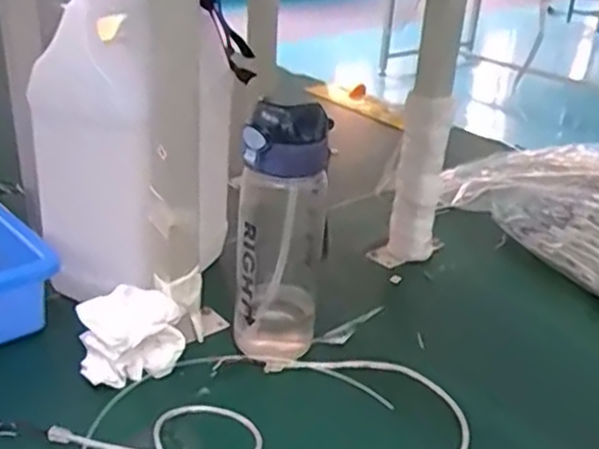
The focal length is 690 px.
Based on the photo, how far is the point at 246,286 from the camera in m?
0.593

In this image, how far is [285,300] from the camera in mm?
631

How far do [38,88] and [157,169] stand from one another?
13.0 cm

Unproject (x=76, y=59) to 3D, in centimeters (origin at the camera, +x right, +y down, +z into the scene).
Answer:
(-19.7, -14.5, 59.8)

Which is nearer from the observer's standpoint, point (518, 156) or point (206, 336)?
point (206, 336)

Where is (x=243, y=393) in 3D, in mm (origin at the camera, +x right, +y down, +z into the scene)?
(-49, 145, 588)

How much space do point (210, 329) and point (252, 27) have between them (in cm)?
43.7

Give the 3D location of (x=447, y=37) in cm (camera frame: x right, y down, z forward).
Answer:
(15.1, -19.2, 70.7)

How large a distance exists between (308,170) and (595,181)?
53.6cm

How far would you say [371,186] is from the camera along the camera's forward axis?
1.335 m

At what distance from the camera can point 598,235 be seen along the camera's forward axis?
0.811m

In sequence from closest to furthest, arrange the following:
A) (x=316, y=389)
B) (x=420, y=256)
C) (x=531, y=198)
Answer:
(x=316, y=389) < (x=420, y=256) < (x=531, y=198)

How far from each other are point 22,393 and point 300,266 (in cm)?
25.9

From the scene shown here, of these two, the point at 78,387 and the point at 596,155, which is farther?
the point at 596,155

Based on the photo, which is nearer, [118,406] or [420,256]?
[118,406]

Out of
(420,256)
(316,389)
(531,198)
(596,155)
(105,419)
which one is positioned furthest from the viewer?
(596,155)

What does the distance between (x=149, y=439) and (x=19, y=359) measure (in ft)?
0.506

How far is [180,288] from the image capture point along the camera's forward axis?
59.9 cm

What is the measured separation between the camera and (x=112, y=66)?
2.113 feet

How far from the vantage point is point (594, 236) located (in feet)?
2.655

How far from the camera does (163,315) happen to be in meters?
0.586

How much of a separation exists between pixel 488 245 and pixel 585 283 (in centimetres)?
12.9

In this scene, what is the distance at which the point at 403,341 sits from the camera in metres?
0.713
